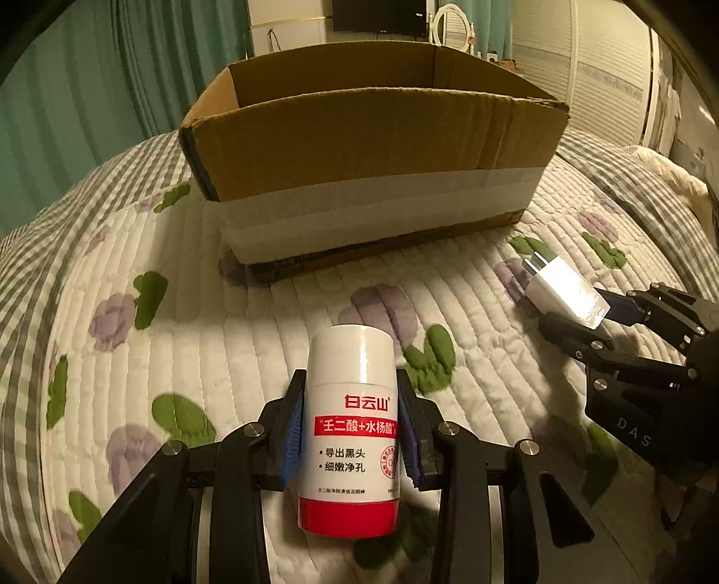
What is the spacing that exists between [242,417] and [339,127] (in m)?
0.13

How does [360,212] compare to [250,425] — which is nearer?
[250,425]

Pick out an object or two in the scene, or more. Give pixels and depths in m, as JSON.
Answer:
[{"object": "open cardboard box", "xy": [373, 148], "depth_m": 0.105}]

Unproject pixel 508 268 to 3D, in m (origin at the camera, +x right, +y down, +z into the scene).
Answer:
(0.111, -0.027, 0.167)

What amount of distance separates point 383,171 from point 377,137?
1.9 cm

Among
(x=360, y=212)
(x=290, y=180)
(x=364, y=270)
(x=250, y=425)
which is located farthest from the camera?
(x=364, y=270)

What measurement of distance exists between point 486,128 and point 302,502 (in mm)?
178

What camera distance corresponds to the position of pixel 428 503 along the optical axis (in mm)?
94

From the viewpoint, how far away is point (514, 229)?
0.598 ft

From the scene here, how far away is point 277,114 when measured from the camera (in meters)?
0.08

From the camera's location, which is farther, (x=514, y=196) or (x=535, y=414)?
(x=514, y=196)

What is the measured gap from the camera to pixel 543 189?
20.3 cm

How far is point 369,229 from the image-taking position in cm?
14.8

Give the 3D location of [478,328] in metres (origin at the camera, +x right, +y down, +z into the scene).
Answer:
(0.075, 0.012, 0.146)

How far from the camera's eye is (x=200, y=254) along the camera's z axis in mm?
166

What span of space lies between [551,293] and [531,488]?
12.2 cm

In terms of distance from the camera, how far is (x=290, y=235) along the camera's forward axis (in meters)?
0.14

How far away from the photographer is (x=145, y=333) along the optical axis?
0.13m
